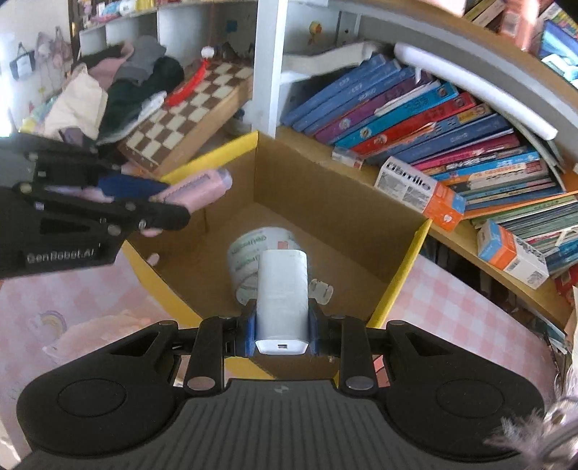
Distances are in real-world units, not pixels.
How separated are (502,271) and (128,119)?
2.359 ft

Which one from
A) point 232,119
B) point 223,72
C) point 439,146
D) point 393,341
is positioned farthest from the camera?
point 232,119

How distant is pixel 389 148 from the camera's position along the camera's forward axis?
0.391 metres

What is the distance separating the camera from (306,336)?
0.115m

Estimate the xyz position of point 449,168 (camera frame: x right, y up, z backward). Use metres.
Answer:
(0.265, 0.112, -0.348)

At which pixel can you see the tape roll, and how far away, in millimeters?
(249,250), 248 millimeters

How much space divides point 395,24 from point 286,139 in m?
0.358

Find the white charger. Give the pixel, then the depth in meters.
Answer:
(283,293), 0.123 meters

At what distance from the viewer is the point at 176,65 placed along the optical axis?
0.505 meters

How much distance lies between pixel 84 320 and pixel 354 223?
352 millimetres

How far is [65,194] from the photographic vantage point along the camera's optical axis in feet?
0.329

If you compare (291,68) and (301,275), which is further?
(291,68)

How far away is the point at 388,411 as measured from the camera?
4.5 centimetres

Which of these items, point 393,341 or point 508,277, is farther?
point 508,277

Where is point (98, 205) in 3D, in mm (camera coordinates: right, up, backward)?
(-90, 17, -112)

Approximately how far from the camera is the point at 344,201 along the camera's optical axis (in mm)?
305

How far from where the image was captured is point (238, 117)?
1.702ft

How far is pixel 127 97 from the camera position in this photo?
431 millimetres

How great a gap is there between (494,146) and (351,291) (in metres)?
0.300
